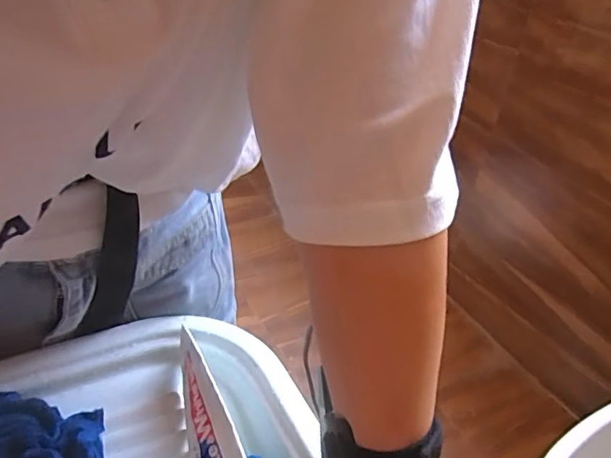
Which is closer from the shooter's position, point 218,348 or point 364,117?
point 364,117

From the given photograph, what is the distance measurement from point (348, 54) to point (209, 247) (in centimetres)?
31.3

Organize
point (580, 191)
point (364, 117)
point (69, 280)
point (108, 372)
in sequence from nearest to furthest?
1. point (364, 117)
2. point (69, 280)
3. point (108, 372)
4. point (580, 191)

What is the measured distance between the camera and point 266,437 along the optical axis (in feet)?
1.369

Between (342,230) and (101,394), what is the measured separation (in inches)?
12.54

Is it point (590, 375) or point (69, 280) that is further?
point (590, 375)

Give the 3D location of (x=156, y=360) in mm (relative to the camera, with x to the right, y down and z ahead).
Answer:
(-138, 121, 468)

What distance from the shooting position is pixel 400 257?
0.760ft

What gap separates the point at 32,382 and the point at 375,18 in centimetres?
39.7

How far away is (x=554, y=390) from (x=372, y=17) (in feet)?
4.672

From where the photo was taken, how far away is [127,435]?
0.414 metres

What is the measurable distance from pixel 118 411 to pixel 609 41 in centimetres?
117.2

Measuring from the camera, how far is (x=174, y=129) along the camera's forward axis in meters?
0.258

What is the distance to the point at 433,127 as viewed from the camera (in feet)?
0.704

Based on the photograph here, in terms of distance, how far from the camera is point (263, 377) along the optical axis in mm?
440

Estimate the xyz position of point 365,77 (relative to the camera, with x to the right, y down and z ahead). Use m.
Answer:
(0.023, -0.058, 0.208)

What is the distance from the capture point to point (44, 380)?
428 mm

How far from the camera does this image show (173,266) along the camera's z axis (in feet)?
1.522

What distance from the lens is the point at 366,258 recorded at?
23.7cm

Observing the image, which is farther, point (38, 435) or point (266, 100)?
point (38, 435)

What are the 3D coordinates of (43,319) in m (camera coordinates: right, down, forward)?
(-0.218, 0.076, 0.422)

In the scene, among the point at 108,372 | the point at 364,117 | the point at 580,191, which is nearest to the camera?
the point at 364,117

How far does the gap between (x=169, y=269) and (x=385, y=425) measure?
27.3 centimetres
